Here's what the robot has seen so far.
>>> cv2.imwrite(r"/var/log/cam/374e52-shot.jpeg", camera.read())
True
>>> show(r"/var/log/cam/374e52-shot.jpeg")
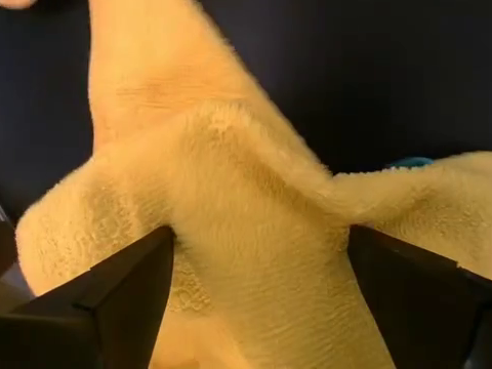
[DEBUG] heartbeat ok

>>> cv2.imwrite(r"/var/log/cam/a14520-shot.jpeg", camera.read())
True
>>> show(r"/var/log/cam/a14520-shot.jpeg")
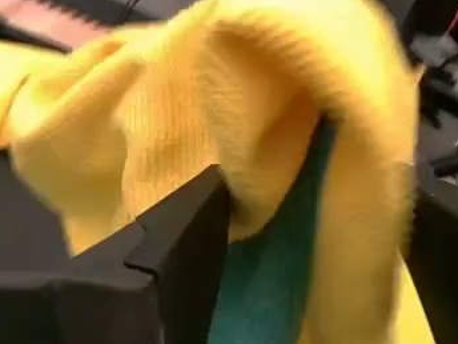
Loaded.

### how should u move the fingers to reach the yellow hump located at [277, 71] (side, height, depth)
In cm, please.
left 0.8, up 3.3, back 0.8

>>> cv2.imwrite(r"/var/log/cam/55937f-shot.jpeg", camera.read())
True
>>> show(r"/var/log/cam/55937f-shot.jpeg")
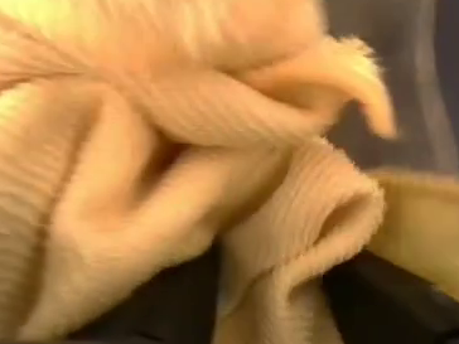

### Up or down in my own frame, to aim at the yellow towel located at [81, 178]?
up

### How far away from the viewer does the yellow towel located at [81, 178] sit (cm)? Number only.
7.8

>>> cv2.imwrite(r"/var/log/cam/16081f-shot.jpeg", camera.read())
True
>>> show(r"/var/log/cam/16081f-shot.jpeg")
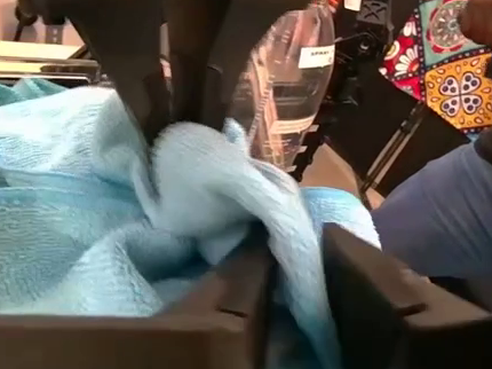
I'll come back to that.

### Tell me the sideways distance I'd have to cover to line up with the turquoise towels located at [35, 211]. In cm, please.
left 9.3

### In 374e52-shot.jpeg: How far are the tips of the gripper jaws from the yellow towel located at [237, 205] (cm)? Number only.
1.5

